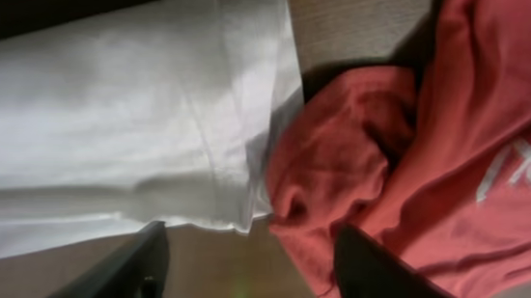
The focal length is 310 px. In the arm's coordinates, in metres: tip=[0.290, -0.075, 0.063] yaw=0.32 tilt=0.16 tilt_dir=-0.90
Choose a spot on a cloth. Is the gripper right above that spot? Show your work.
Cloth: at (113, 123)
Going straight down, the gripper lands at: (244, 129)
Error right in the picture ≈ -0.056 m
Error up in the picture ≈ 0.007 m
Picture right, in the arm's axes = (cos(yaw), sin(yaw)) = (cos(0.32), sin(0.32)) = (0.949, 0.315)
Picture up, in the arm's axes = (-sin(yaw), cos(yaw)) = (-0.315, 0.949)
Move = error right * picture right + error up * picture up = -0.056 * (0.949, 0.315) + 0.007 * (-0.315, 0.949) = (-0.055, -0.011) m
New position = tip + move = (0.290, -0.075) + (-0.055, -0.011) = (0.235, -0.086) m
Length of the move = sqrt((-0.055)^2 + (-0.011)^2) = 0.056 m
Lined up (within 0.02 m)? 0.056 >= 0.02, so no
